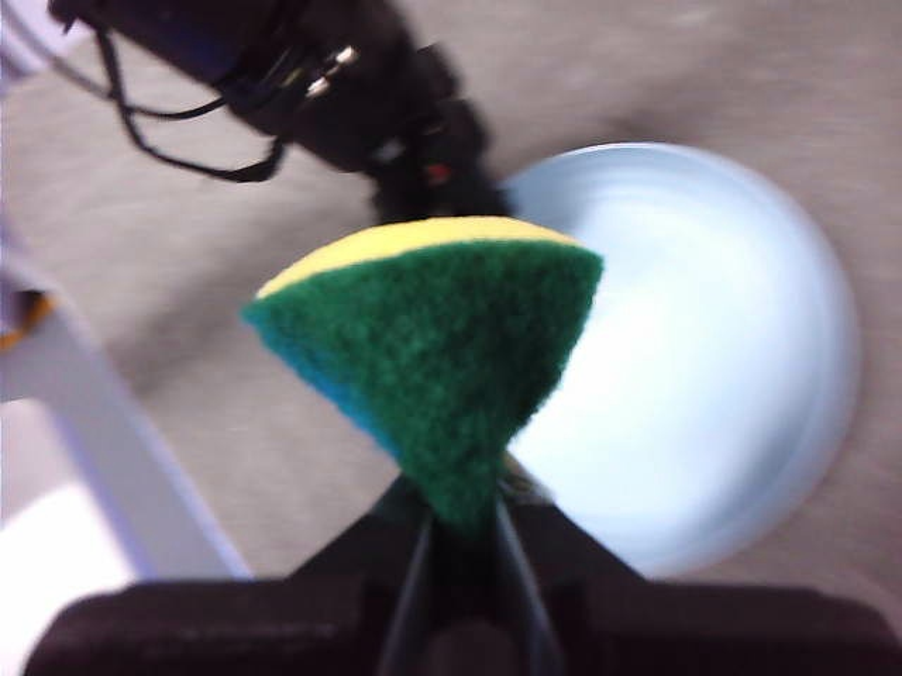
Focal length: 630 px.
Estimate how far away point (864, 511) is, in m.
0.288
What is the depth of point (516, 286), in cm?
8.9
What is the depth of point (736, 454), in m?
0.309
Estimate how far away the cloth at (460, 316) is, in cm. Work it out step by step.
Real span ≈ 4.0 cm
Endpoints: (355, 422), (548, 230)
Apparent span = sqrt((548 - 355)^2 + (422 - 230)^2) = 272 px
Depth = focal length * real span / apparent span = 630 * 4.0 / 272 = 9.3 cm
